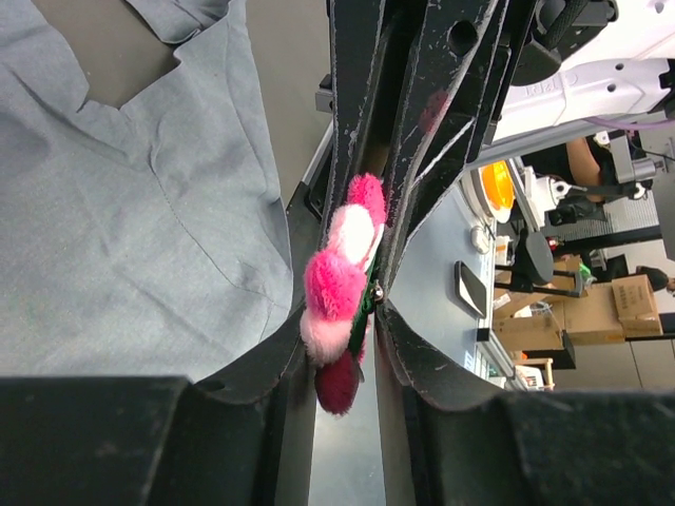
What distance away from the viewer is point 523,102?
393 mm

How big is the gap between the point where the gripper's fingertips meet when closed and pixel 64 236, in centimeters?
19.0

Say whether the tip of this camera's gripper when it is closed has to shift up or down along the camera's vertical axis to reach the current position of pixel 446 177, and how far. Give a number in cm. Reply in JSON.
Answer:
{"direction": "up", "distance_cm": 5.0}

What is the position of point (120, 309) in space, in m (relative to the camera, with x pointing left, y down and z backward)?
(0.146, 0.037, -0.269)

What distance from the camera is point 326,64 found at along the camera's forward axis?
547mm

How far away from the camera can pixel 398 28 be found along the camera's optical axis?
0.12 m

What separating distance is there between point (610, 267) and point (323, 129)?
4.97 m

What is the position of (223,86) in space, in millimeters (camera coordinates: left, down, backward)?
(111, -155, -380)

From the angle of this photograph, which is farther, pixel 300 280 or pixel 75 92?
pixel 300 280

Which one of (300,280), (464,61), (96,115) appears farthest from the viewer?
(300,280)

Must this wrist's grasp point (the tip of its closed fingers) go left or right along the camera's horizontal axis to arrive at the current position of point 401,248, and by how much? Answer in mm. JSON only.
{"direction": "right", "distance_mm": 19}

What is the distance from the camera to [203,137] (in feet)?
1.13

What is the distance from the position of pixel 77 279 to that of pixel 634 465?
11.17 inches

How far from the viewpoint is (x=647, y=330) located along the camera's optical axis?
10.412 feet

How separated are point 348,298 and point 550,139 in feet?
2.46

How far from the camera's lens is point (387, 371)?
0.09m

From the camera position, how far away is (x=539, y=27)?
8.82 inches

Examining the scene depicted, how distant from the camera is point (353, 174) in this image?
126 mm

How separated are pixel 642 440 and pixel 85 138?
0.32 m

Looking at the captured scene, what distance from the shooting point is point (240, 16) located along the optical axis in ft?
1.25

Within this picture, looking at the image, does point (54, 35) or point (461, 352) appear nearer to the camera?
point (54, 35)

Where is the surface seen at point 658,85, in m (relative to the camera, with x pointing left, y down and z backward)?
(-0.282, -0.150, -0.364)

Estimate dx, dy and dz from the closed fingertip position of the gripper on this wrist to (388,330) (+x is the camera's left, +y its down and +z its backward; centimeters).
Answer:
(-1.1, 0.1, 4.0)

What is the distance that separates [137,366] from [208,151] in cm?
18.0

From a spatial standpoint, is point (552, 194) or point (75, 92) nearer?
point (75, 92)

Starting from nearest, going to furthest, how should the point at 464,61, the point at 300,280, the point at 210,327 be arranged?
the point at 464,61 < the point at 210,327 < the point at 300,280
